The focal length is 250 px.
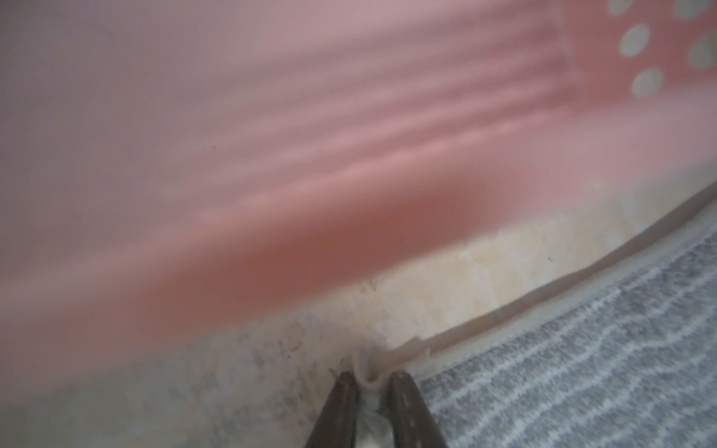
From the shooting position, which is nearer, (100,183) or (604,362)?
(100,183)

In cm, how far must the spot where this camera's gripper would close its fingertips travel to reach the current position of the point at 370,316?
2.1

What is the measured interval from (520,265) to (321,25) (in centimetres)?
11.5

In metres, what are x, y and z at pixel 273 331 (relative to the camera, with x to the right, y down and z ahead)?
(-0.032, 0.033, 0.089)

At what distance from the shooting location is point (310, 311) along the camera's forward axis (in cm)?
9.1

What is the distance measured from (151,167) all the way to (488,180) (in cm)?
12.1

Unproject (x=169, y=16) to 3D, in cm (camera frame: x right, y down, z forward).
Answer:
(-6.6, -6.9, 8.5)

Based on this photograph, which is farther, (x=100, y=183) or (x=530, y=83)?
(x=530, y=83)

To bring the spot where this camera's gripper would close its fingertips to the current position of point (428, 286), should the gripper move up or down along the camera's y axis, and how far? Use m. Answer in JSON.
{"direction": "up", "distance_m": 0.031}

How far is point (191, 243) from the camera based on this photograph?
85 mm

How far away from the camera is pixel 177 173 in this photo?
0.278ft

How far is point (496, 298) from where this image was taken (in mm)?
100

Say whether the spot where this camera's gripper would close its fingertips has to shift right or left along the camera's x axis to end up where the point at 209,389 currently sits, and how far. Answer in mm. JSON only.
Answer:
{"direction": "left", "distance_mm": 53}

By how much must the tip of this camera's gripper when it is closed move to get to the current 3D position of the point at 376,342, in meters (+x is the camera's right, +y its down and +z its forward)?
(0.005, -0.012, -0.002)

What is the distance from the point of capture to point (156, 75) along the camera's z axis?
0.085m

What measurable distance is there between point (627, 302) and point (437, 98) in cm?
11.2

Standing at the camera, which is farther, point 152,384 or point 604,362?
point 604,362

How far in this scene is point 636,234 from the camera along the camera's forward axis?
4.26 inches

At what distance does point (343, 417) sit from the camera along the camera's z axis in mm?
69

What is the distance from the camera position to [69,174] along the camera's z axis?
3.17 inches

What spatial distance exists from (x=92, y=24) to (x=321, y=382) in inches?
5.38

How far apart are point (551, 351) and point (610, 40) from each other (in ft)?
0.414

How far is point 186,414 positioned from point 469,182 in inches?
5.05

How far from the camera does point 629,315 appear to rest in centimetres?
10.5

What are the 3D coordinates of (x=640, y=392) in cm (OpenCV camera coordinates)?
(11.7, 6.4, 10.5)
